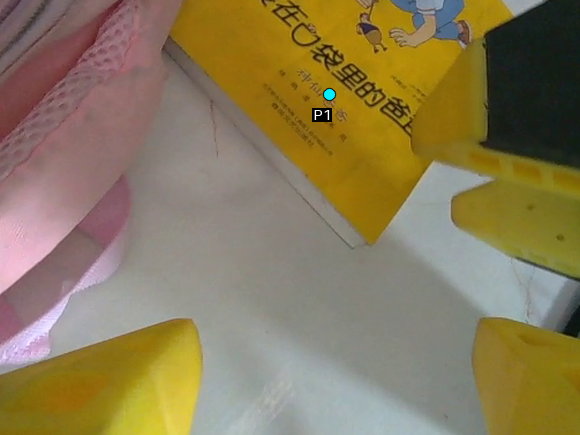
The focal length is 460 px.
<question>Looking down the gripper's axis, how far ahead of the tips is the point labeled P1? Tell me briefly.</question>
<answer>Approx. 15.5 centimetres.</answer>
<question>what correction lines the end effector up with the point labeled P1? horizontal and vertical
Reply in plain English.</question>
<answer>0.3 centimetres to the left and 0.9 centimetres up in the gripper's frame.</answer>
